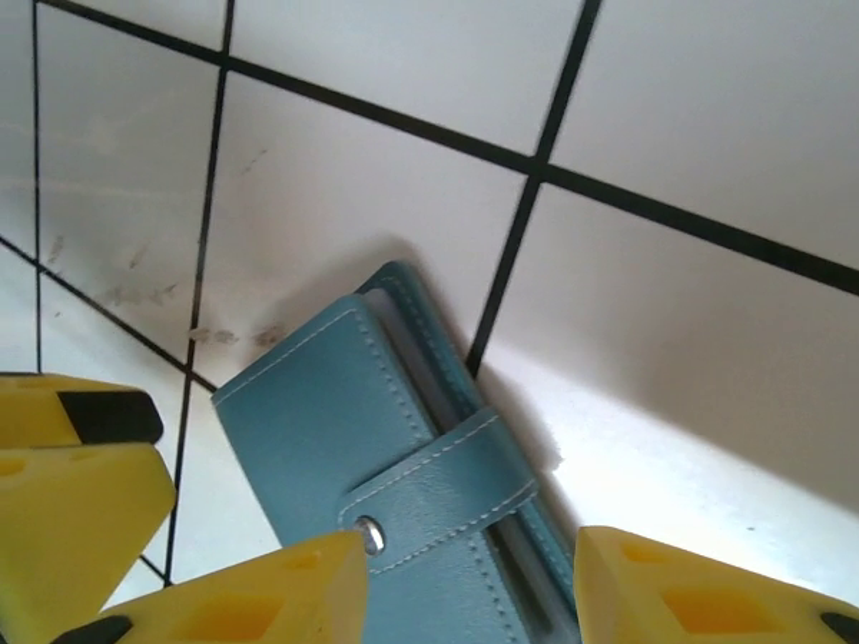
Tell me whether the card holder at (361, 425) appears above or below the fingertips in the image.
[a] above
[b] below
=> a
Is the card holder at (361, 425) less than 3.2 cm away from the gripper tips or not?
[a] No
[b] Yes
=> a
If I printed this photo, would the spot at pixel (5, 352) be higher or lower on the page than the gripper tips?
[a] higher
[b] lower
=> a
